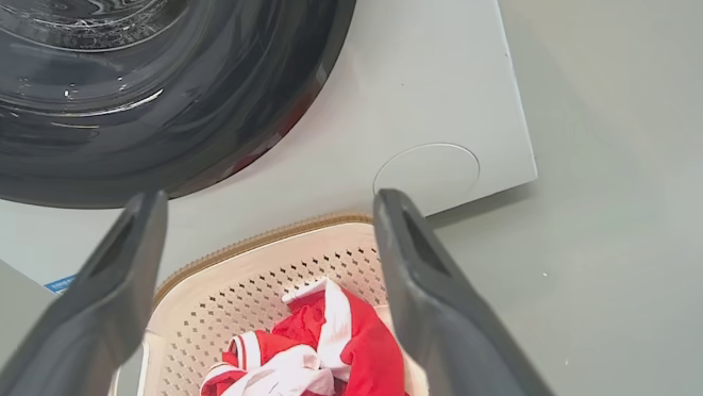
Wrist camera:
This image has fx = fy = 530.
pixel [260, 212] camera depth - 57.8 cm
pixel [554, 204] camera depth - 62.0 cm
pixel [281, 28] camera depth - 42.8 cm
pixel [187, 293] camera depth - 54.2 cm
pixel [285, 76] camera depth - 45.0 cm
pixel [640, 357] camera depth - 48.1 cm
